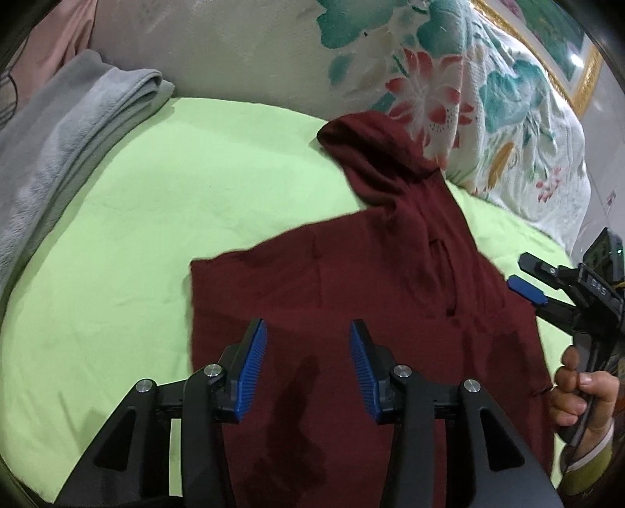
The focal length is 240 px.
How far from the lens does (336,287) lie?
20.6 cm

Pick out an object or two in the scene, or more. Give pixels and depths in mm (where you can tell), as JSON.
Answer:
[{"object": "white floral pillow", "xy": [449, 78], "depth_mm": 242}, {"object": "light green bed sheet", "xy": [136, 242], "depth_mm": 176}, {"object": "folded grey towel", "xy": [66, 141]}, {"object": "dark red hooded sweater", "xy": [371, 289], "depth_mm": 215}]

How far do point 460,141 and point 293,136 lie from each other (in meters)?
0.298

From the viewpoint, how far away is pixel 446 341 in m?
0.211

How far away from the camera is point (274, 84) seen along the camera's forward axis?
28.5cm

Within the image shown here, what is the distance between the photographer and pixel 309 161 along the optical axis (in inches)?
11.08

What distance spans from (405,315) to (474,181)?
367 millimetres

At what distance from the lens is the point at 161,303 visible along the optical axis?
0.162m

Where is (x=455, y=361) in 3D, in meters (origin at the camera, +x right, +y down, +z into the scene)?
(0.153, 0.102, 0.202)

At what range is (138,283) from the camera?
0.161m

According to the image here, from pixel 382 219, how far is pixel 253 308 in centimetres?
15.1

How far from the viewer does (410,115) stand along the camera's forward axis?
1.025 ft

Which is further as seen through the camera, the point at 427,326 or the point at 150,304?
the point at 427,326

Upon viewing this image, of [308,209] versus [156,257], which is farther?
[308,209]

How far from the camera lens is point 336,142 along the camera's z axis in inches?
11.33

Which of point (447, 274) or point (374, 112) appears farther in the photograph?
point (374, 112)

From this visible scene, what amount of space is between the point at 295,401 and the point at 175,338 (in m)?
0.097

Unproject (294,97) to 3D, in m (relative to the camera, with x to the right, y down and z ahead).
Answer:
(-0.020, -0.250, 0.304)
